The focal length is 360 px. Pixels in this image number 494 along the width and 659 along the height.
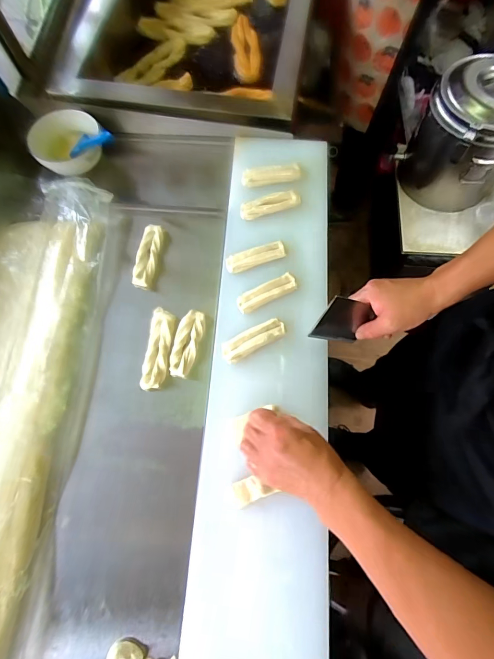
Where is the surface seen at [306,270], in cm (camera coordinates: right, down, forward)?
(10.3, -10.2, 62.3)

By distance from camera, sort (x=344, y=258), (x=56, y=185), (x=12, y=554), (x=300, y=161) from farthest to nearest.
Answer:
1. (x=344, y=258)
2. (x=300, y=161)
3. (x=56, y=185)
4. (x=12, y=554)

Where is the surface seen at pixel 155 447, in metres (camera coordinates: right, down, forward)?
(-0.145, 0.186, 0.566)

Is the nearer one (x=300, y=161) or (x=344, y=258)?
(x=300, y=161)

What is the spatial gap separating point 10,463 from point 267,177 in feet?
2.063

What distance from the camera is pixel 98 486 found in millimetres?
528

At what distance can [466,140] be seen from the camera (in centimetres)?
92.7

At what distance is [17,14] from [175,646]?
2.715 meters

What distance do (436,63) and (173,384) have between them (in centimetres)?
166.8

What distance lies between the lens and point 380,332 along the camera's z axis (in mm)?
486

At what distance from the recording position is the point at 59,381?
1.796 ft

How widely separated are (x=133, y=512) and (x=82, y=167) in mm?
615

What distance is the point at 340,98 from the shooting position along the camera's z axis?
118.4 centimetres

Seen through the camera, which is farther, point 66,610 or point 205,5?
point 205,5

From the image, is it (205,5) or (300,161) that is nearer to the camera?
(300,161)

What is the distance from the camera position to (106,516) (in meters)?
0.515

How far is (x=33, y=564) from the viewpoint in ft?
1.562

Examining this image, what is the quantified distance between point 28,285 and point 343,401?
114.8cm

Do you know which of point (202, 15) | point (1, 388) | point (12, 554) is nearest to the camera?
point (12, 554)

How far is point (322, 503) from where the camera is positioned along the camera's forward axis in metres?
0.392

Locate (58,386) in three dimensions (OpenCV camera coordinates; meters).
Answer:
(-0.286, 0.086, 0.545)

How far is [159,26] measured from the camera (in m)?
1.027

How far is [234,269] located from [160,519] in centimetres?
41.2
